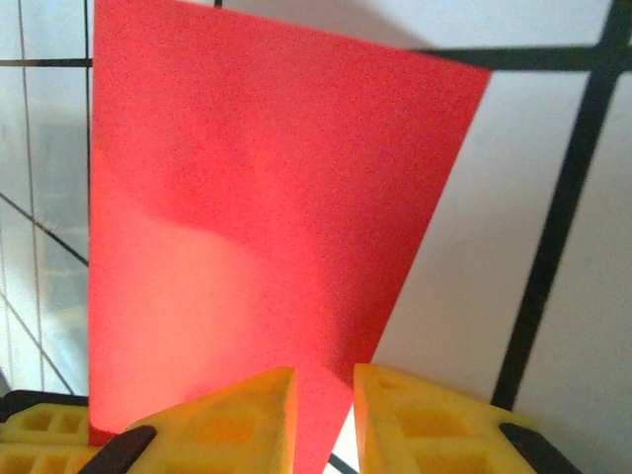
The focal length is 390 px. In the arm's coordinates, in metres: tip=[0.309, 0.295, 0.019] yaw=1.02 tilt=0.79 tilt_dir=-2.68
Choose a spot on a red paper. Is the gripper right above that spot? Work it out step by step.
Red paper: pixel (273, 158)
Going straight down, the gripper lands at: (335, 378)
Offset right in the image ~ -0.010 m
Offset up in the image ~ 0.054 m
Image right, in the arm's axes = (cos(yaw), sin(yaw)) = (cos(1.02), sin(1.02)) = (0.523, 0.852)
Image up, in the arm's axes = (-sin(yaw), cos(yaw)) = (-0.852, 0.523)
Move = offset right * image right + offset up * image up = -0.010 * (0.523, 0.852) + 0.054 * (-0.852, 0.523) = (-0.051, 0.020) m
Goal = tip + move = (0.309, 0.295) + (-0.051, 0.020) = (0.258, 0.315) m
Length of the move = sqrt((-0.051)**2 + 0.020**2) = 0.055 m
Lined up (within 0.02 m)? 0.055 >= 0.02, so no
